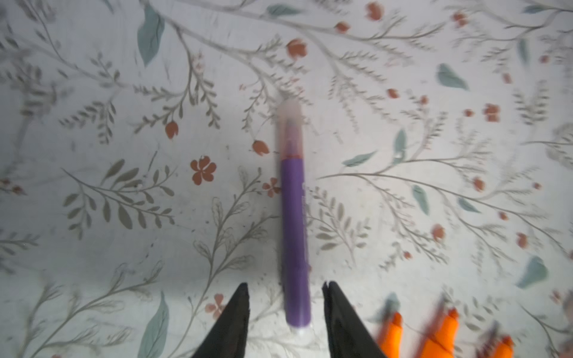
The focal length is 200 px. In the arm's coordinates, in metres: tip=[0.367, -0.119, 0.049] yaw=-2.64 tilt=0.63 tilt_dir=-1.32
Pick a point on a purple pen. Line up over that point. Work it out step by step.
Purple pen: pixel (295, 251)
Spot straight below the gripper: (277, 271)
Gap right in the image ≈ 0.009 m
Gap up in the image ≈ 0.013 m
Image right, in the arm's axes = (cos(yaw), sin(yaw)) = (cos(-2.64), sin(-2.64)) = (-0.877, -0.481)
Image up, in the arm's axes = (-sin(yaw), cos(yaw)) = (0.481, -0.877)
Move = gap right · image right + gap up · image up = 0.009 · (-0.877, -0.481) + 0.013 · (0.481, -0.877) = (-0.002, -0.016) m
New position = tip + move = (0.367, -0.119) + (-0.002, -0.016) = (0.365, -0.135) m
Length of the move = √((-0.002)² + (-0.016)²) = 0.016 m
Lined up to begin with (within 0.02 m)? 0.016 < 0.02, so yes
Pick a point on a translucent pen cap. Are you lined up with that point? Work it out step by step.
Translucent pen cap: pixel (289, 113)
Spot straight below the gripper: (277, 271)
Gap right in the image ≈ 0.008 m
Gap up in the image ≈ 0.097 m
Image right, in the arm's axes = (cos(yaw), sin(yaw)) = (cos(-2.64), sin(-2.64)) = (-0.877, -0.481)
Image up, in the arm's axes = (-sin(yaw), cos(yaw)) = (0.481, -0.877)
Move = gap right · image right + gap up · image up = 0.008 · (-0.877, -0.481) + 0.097 · (0.481, -0.877) = (0.040, -0.089) m
New position = tip + move = (0.367, -0.119) + (0.040, -0.089) = (0.407, -0.208) m
Length of the move = √(0.040² + (-0.089)²) = 0.098 m
Lined up (within 0.02 m)? 0.098 ≥ 0.02, so no
